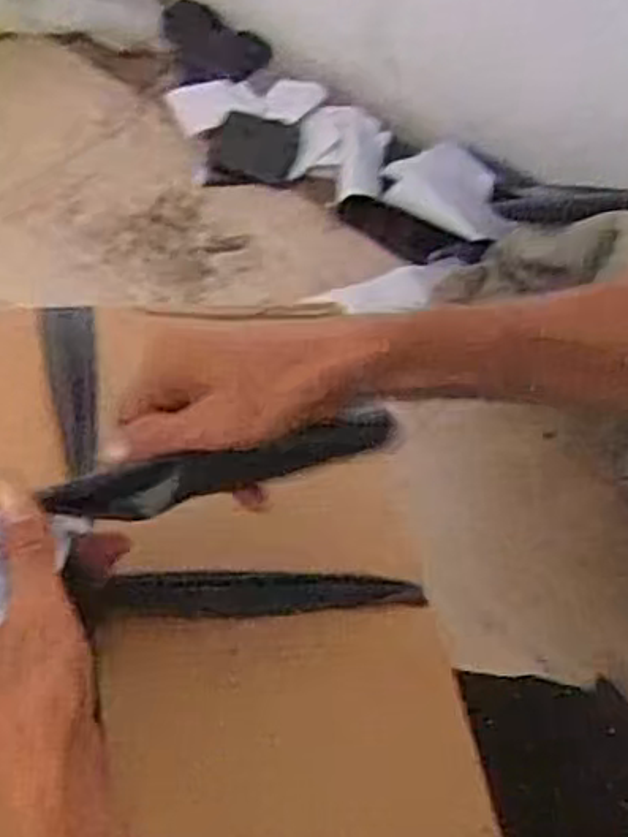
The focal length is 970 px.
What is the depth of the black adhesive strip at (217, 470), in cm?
47.0
